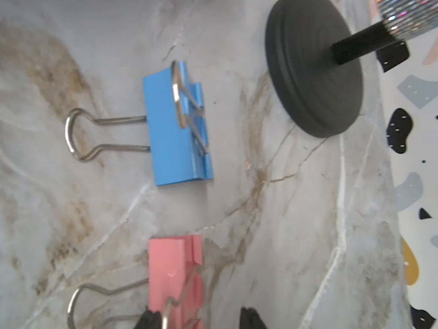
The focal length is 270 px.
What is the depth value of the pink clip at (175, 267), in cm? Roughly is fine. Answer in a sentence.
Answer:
The camera is 12cm from the pink clip at (175, 267).
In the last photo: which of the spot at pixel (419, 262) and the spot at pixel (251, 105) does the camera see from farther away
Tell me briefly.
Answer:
the spot at pixel (419, 262)
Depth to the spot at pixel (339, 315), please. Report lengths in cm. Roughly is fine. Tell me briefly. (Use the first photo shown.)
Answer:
Around 21cm.
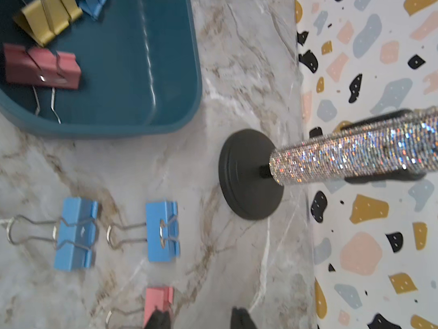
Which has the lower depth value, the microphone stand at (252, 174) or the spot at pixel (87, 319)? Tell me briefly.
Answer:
Should be the spot at pixel (87, 319).
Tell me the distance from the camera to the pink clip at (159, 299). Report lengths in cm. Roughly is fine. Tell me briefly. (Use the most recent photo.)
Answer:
About 24cm.
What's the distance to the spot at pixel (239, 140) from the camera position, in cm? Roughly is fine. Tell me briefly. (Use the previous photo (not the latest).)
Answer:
17cm from the camera.
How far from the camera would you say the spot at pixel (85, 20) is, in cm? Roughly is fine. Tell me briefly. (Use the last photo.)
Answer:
Estimated at 25cm.
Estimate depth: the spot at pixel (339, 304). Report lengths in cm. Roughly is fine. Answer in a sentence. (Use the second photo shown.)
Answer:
That's 43cm.
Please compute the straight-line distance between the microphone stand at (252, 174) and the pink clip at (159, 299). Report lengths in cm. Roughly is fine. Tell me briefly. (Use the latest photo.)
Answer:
Roughly 17cm.
